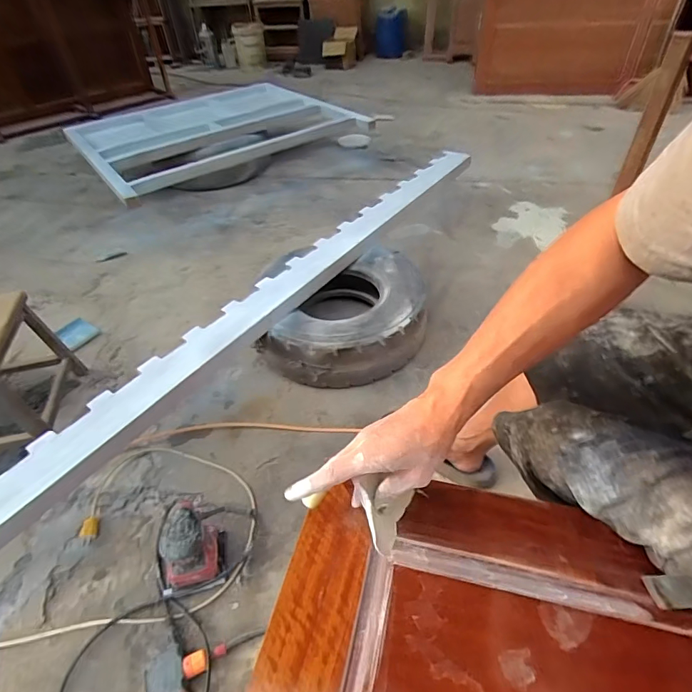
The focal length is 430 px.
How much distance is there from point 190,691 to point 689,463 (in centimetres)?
77.8

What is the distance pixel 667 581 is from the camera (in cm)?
38.3

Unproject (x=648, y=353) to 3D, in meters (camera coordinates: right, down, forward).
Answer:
(0.358, 0.009, 0.503)

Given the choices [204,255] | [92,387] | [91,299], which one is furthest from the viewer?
[204,255]

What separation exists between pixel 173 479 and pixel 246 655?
0.40m

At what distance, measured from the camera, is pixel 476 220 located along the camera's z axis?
169.2 cm

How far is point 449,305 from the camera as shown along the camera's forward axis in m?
1.32

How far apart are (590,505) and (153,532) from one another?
82.4 cm

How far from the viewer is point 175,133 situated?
1953mm

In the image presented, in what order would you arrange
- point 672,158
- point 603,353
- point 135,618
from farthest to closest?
point 135,618, point 603,353, point 672,158

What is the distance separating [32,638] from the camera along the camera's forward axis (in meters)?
0.75

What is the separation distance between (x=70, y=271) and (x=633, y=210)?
185.5 cm

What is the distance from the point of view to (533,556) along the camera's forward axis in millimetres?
429

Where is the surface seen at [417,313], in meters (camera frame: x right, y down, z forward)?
(0.184, -0.084, 1.095)

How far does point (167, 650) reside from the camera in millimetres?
714

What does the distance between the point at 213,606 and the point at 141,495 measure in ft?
1.00

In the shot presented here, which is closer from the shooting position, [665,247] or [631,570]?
[665,247]

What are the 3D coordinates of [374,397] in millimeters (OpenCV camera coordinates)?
(75, 135, 1108)

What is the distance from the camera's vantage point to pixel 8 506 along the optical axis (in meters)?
0.72

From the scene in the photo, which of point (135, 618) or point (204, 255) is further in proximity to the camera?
point (204, 255)

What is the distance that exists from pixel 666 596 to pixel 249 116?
229.1cm

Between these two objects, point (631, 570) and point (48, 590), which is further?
point (48, 590)

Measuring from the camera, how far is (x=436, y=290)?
1366mm
